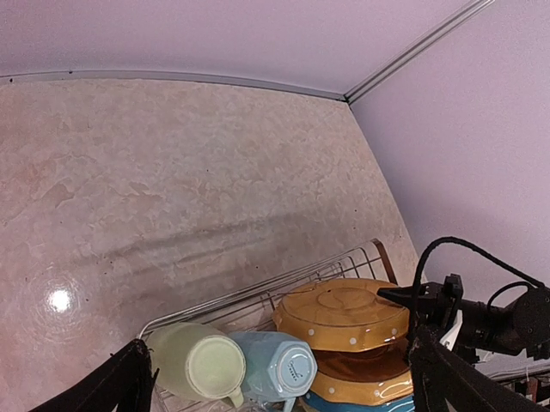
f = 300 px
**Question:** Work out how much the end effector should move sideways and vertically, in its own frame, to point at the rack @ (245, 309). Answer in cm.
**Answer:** 4.3 centimeters left, then 22.4 centimeters down.

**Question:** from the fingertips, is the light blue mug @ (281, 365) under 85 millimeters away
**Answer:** No.

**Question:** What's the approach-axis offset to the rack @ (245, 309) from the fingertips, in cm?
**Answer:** 24.3 centimeters.

